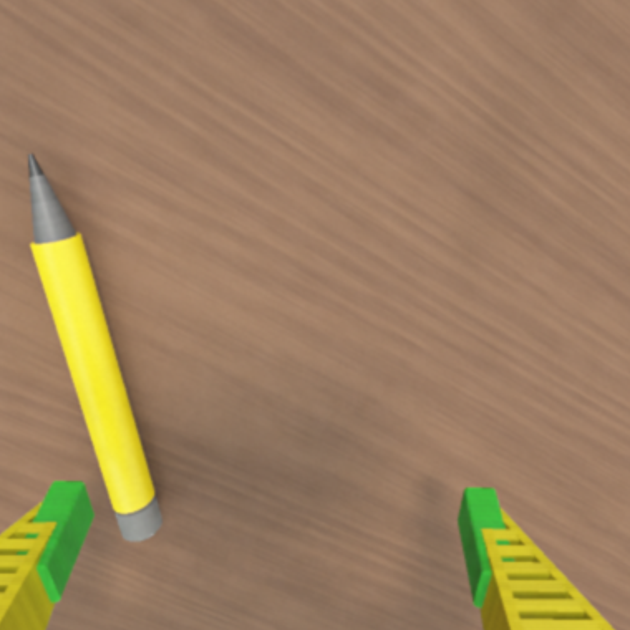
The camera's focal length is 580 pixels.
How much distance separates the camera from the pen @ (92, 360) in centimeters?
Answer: 12.3 centimeters
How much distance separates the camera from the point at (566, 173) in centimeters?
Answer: 12.7 centimeters
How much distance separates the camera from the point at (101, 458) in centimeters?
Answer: 13.2 centimeters
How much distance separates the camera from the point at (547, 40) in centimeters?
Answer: 11.7 centimeters
